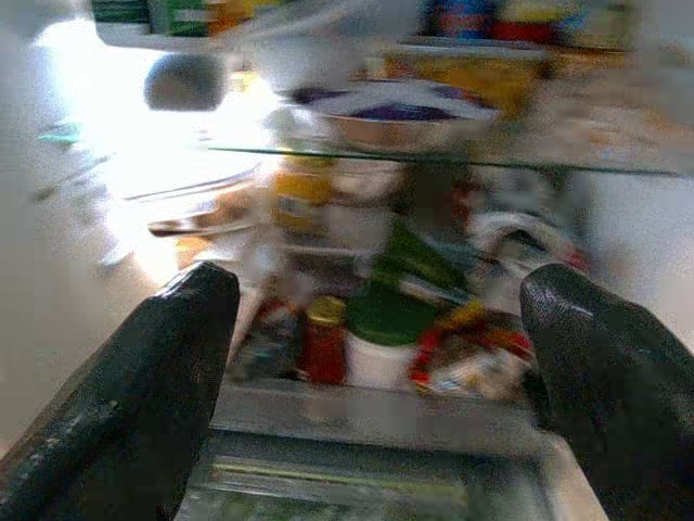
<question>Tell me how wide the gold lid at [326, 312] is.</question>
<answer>3.4 cm.</answer>
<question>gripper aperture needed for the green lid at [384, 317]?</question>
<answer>8.0 cm.</answer>
